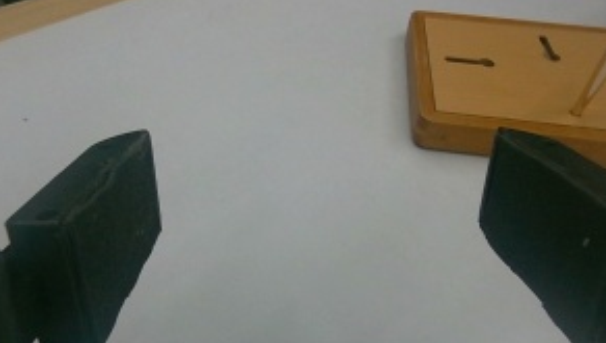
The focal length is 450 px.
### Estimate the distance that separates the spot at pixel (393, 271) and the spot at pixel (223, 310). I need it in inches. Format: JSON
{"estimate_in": 3.0}

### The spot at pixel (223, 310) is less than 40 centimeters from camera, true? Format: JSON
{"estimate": true}

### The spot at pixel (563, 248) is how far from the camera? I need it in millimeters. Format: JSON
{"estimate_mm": 82}

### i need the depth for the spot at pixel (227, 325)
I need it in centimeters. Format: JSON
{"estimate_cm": 17.8}

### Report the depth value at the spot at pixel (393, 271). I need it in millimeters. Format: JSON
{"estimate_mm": 199}

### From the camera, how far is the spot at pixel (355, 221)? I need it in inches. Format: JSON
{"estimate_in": 8.6}

